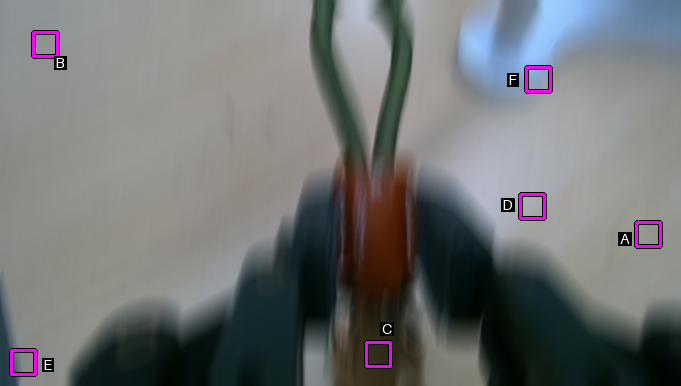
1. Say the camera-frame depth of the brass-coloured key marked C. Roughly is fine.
Roughly 4 inches.
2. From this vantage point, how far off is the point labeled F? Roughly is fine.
Roughly 8 inches.
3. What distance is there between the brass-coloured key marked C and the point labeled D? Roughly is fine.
Roughly 5 inches.
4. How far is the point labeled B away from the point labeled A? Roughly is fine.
Roughly 16 inches.
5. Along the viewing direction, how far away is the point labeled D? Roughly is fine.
Roughly 7 inches.
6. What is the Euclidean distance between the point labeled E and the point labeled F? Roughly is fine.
Roughly 12 inches.
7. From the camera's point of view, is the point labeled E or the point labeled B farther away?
The point labeled B.
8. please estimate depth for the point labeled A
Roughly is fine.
Roughly 7 inches.
